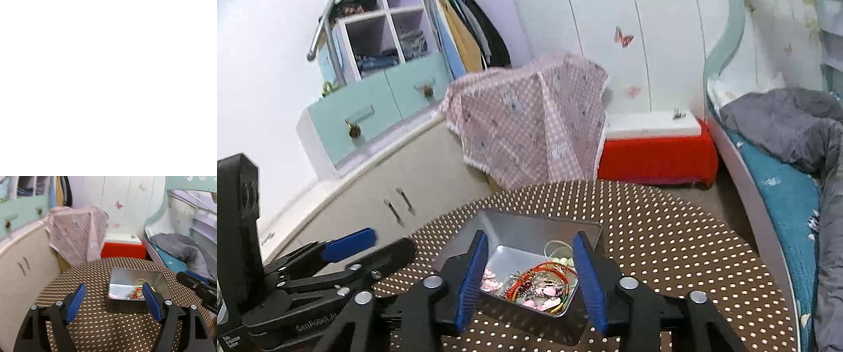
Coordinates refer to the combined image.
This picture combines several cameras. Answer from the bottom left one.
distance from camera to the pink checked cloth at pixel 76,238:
84.4 cm
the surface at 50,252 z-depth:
86.3 cm
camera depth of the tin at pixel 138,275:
24.3 cm
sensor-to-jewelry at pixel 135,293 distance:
23.9 cm
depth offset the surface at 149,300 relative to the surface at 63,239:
-77.1 cm
